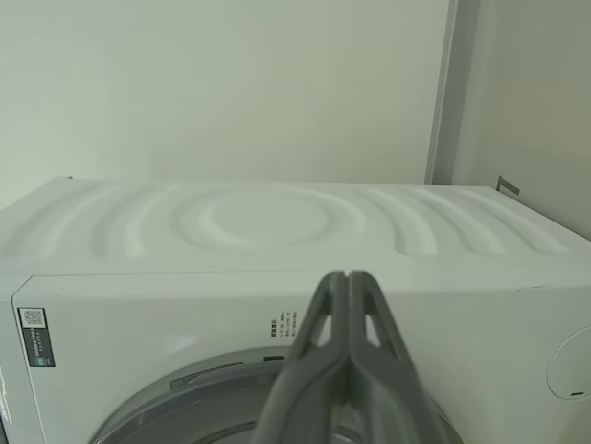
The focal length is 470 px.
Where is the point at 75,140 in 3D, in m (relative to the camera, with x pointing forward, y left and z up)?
(1.010, 0.445, 0.162)

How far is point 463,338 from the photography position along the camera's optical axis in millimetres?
471

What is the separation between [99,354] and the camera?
1.566 ft

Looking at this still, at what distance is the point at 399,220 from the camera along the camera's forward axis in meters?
0.645

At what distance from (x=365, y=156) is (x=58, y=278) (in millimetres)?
720

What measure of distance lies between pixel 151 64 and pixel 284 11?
28.2cm

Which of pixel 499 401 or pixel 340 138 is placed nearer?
pixel 499 401

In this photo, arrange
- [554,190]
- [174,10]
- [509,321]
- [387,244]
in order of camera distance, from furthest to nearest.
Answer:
[174,10]
[554,190]
[387,244]
[509,321]

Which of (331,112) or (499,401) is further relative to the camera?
(331,112)

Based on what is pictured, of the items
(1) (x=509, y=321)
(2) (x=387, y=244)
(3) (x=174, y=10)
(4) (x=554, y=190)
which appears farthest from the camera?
(3) (x=174, y=10)

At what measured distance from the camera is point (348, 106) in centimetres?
103.4

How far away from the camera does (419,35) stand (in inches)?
39.16

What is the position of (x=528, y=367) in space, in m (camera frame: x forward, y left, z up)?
(0.485, -0.257, -0.160)

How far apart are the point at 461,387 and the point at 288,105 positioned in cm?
71.8

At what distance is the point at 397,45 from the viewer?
1.001 metres

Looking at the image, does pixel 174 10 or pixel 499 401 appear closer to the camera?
pixel 499 401

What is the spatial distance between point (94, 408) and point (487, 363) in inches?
16.77

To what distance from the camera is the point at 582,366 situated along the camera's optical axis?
1.606 feet

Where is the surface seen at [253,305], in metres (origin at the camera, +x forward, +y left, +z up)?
(0.457, 0.041, -0.081)

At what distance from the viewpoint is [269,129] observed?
3.430ft

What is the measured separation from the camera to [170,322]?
46.2 centimetres

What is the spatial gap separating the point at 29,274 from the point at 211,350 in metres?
0.211

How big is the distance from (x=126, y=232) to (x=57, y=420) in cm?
23.3
